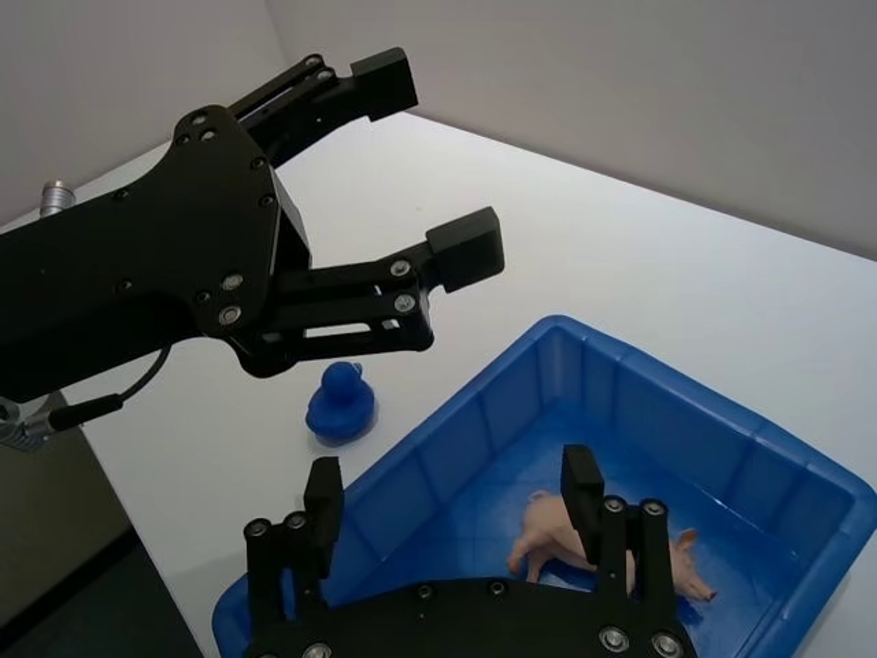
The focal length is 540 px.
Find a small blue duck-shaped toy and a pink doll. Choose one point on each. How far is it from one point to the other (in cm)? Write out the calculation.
Small blue duck-shaped toy: pixel (339, 403), depth ≈ 36.9 cm
Pink doll: pixel (547, 527), depth ≈ 28.2 cm
Offset in the image plane ≈ 13.5 cm
Depth offset = 36.9 - 28.2 = 8.7 cm
Distance = sqrt(offset in the image plane^2 + depth offset^2) = sqrt(13.5^2 + 8.7^2) = 16.1 cm
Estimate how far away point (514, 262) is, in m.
0.474
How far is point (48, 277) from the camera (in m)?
0.144
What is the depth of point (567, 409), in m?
0.355
